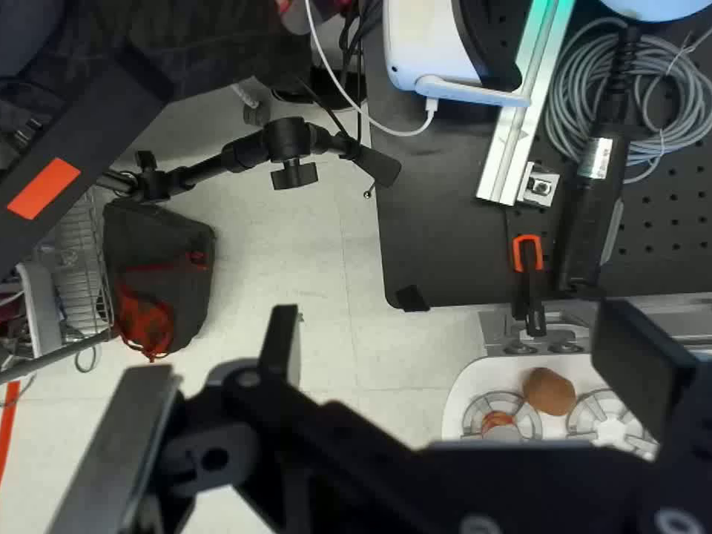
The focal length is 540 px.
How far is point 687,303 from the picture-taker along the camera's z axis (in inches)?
49.96

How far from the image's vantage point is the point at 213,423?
0.110 m

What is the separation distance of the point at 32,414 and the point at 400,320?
119.7 centimetres

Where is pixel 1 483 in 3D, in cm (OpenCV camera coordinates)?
(-113.5, 69.3, 173.2)

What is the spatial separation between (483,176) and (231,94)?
1036 mm

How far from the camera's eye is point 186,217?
150.2 centimetres

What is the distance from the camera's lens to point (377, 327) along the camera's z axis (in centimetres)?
142.9

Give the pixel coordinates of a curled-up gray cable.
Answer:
[702, 104]

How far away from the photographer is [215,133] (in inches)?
57.39

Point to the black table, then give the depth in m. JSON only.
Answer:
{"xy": [447, 267], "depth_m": 0.632}

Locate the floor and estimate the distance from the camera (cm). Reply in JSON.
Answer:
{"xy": [330, 297], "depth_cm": 144.7}

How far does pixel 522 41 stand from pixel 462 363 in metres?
0.976

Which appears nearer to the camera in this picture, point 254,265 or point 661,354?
point 661,354

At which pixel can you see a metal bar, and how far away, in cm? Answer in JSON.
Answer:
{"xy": [506, 166], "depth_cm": 57.1}

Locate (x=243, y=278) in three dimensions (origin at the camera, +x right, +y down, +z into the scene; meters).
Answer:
(-0.309, 0.032, 1.492)

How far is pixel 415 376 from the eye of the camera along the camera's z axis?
1.424 metres

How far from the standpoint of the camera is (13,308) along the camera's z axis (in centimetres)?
135.4

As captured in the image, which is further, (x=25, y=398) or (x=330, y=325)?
(x=25, y=398)

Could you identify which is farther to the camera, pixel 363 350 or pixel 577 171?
pixel 363 350

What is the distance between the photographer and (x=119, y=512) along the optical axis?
0.079 meters

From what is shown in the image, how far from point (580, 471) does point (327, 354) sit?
54.94 inches
